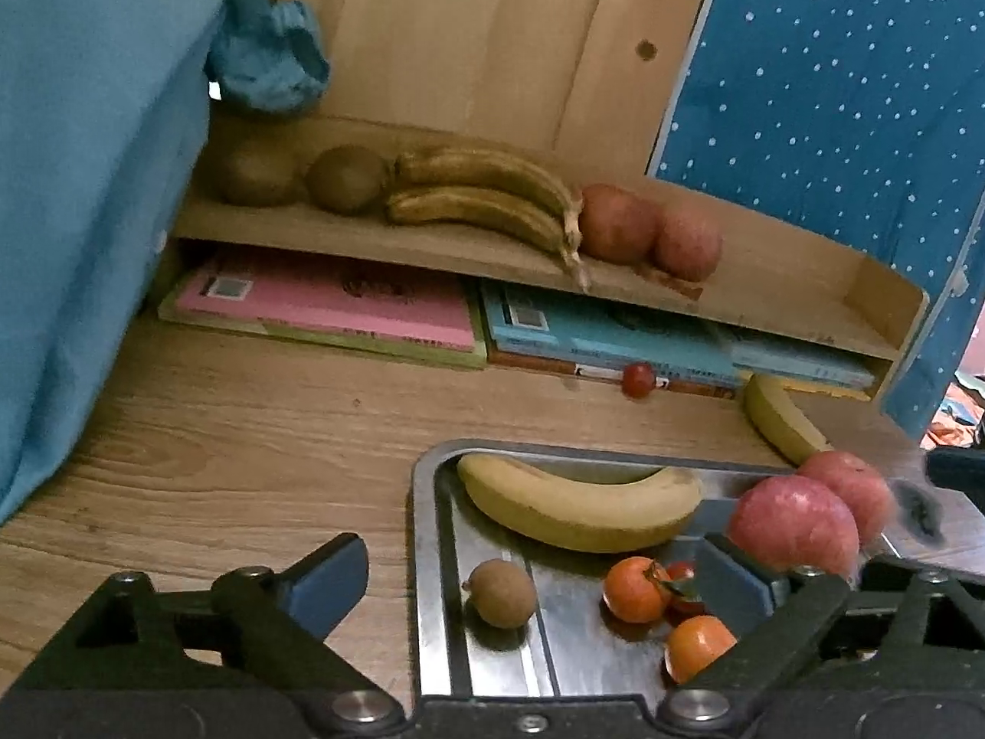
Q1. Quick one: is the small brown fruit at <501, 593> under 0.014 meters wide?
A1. No.

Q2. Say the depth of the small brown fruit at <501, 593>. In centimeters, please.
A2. 21

